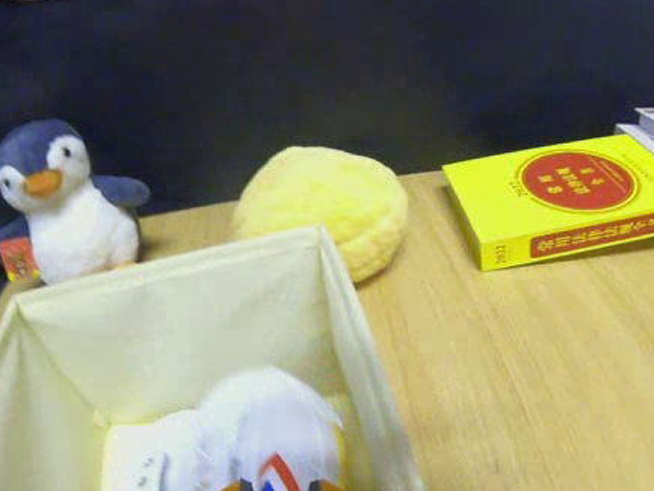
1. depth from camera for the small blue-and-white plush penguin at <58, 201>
0.441 m
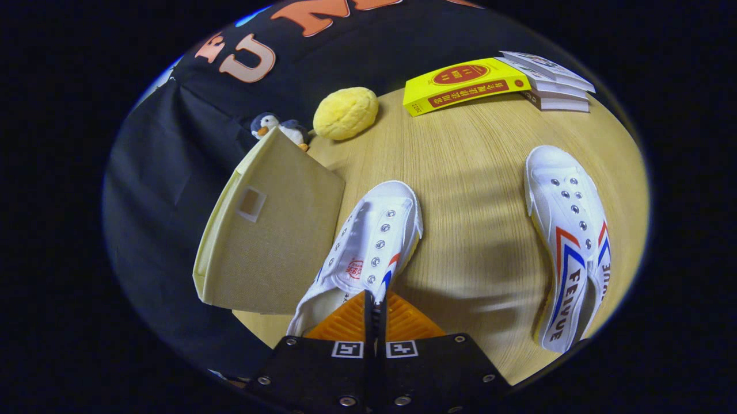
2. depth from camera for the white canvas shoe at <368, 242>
0.180 m
